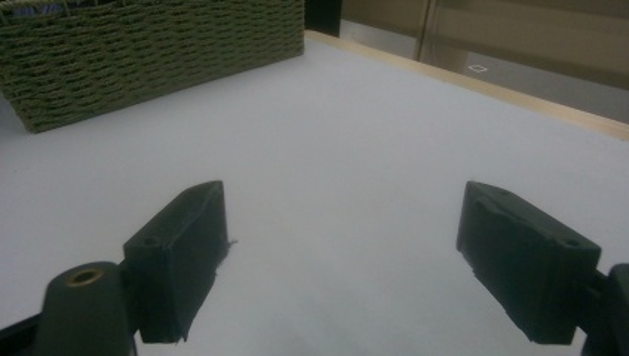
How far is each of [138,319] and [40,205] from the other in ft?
0.859

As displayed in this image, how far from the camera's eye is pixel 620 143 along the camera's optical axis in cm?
32.1

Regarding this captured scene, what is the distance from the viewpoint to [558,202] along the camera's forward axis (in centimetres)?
25.6

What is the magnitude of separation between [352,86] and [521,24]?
4.486 feet

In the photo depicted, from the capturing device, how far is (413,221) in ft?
0.792

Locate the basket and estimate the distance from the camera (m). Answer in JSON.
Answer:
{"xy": [149, 51], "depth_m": 0.372}

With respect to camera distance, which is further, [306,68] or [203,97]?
[306,68]

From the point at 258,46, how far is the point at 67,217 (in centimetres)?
33.0

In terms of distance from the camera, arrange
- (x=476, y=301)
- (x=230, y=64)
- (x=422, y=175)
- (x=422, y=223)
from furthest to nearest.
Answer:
(x=230, y=64) → (x=422, y=175) → (x=422, y=223) → (x=476, y=301)

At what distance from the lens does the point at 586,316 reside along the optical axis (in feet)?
0.214

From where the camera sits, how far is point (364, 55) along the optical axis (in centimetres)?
52.3

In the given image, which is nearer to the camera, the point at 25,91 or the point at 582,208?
the point at 582,208

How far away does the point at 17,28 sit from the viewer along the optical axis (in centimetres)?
29.6

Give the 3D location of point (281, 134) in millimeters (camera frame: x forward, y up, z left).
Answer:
(336, 46, 34)

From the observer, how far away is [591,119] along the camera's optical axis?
1.304 ft

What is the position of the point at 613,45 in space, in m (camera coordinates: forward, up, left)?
(1.201, 0.498, -1.119)

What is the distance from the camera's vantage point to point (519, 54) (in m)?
1.431

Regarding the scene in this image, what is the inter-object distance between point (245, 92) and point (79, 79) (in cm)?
17.8
